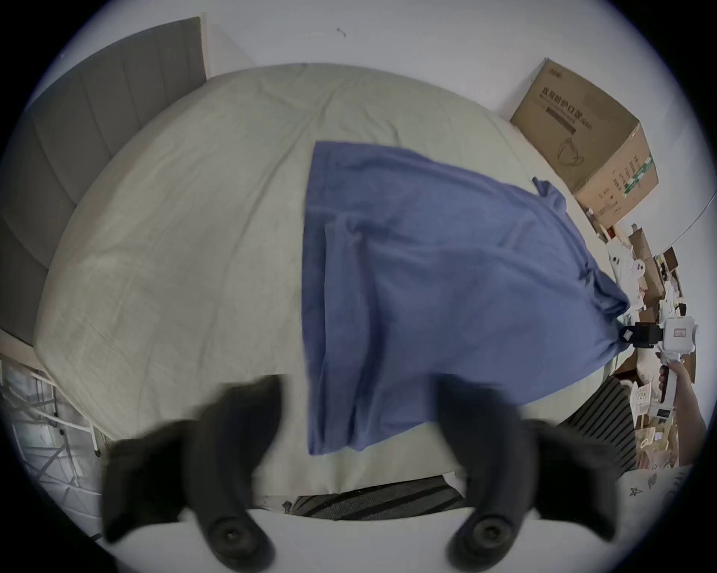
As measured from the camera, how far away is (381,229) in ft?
0.650

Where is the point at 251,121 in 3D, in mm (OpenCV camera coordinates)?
(-182, -282, 256)

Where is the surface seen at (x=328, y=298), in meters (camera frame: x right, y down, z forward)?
(-0.023, 0.008, 0.164)

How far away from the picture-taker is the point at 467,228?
0.223 meters

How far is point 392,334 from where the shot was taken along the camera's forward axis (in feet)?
0.530

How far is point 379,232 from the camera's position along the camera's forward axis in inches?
7.73

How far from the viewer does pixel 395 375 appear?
14.9 cm

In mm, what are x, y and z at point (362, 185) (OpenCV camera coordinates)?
(4, -113, 218)

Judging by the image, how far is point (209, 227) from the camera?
170 millimetres

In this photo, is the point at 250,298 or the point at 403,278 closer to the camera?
the point at 250,298

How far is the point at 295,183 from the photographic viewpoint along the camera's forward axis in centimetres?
20.6

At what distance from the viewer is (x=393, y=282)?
0.179 meters

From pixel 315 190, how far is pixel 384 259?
10.5 cm

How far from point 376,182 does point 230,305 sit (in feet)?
0.645

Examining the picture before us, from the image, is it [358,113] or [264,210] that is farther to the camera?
[358,113]

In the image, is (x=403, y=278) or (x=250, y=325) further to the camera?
(x=403, y=278)

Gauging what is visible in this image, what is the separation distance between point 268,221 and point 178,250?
0.097 m

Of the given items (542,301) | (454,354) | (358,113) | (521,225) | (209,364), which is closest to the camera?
(209,364)

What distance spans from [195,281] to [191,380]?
83 millimetres

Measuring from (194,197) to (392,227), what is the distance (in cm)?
22.6

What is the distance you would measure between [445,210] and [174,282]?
0.962 ft

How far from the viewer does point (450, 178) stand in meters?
0.259

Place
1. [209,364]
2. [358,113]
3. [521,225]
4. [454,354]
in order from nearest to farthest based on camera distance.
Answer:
[209,364] < [454,354] < [521,225] < [358,113]
